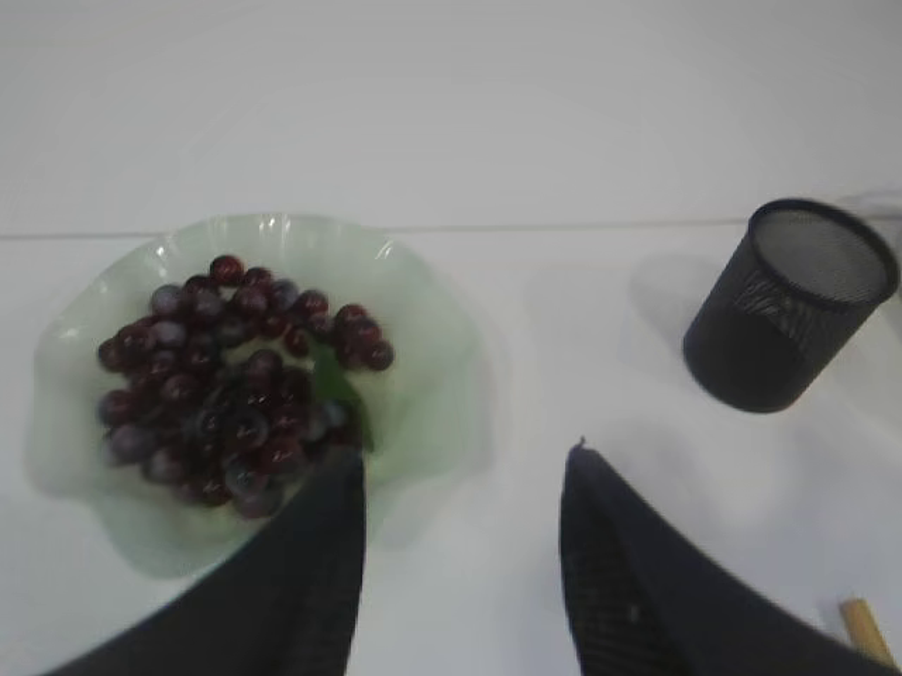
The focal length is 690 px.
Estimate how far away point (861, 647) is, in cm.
33.4
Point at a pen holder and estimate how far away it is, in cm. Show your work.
Location: (789, 302)
Opposite edges: (702, 387), (856, 217)
Span in the image = sqrt((856 - 702)^2 + (387 - 217)^2) = 229 px
Actual span: about 13.1 cm
Distance from the camera = focal length * actual span / span in the image = 690 * 13.1 / 229 = 39.5 cm
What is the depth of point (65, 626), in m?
0.31
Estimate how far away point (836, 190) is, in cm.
59.0
